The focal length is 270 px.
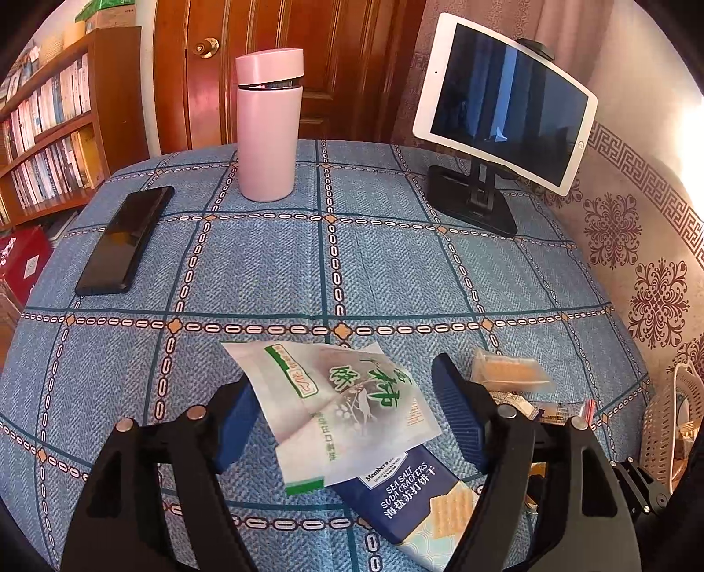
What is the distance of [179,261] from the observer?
205mm

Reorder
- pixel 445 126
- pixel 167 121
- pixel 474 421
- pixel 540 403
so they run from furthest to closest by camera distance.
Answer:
pixel 167 121
pixel 445 126
pixel 540 403
pixel 474 421

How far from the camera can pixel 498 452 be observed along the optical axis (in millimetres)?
57

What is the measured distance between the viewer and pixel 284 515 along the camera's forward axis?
4.20 inches

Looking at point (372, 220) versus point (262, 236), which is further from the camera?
point (372, 220)

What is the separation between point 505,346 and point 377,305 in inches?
4.67

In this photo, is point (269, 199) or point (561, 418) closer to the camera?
point (561, 418)

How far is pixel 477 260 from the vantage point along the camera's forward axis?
266mm

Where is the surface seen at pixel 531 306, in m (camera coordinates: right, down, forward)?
(0.188, 0.019, 0.235)

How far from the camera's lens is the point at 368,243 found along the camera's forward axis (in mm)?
254

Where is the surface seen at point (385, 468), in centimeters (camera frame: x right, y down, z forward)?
(1.9, 9.6, 12.1)

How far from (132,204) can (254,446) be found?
0.305 meters

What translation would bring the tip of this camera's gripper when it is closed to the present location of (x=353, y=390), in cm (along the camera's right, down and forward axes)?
(0.2, 0.4, -3.3)

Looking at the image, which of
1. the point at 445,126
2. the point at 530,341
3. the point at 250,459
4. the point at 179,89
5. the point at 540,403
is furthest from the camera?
the point at 179,89

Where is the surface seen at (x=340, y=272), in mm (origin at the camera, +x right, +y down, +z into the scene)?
(-8, -13, 225)

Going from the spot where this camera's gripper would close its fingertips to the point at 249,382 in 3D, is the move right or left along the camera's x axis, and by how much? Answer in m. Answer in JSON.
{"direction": "left", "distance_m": 0.036}

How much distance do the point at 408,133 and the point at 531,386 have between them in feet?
1.999

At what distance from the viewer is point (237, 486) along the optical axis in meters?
0.113

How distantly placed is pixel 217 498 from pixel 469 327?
212mm

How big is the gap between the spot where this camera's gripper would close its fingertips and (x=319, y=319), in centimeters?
6.8

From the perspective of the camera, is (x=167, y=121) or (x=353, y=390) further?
(x=167, y=121)

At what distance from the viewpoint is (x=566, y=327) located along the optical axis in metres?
0.224

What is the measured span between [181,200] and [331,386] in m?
0.288

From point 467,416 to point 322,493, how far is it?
101mm

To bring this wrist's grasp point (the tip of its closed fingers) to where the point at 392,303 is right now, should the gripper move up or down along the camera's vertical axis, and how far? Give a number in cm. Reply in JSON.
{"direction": "up", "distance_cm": 2.3}

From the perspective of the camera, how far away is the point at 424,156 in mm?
422

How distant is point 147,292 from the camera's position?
7.04 inches
